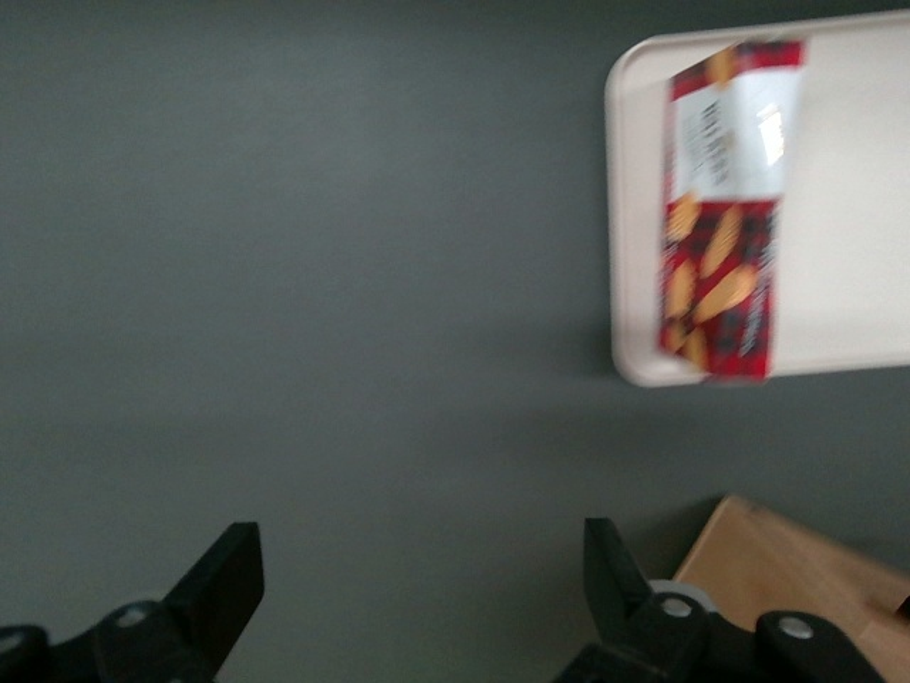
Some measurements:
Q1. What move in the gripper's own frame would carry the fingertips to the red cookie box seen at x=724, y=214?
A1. Right 19.0 centimetres / up 10.7 centimetres / forward 22.1 centimetres

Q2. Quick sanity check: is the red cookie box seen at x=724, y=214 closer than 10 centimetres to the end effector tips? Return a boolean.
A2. False

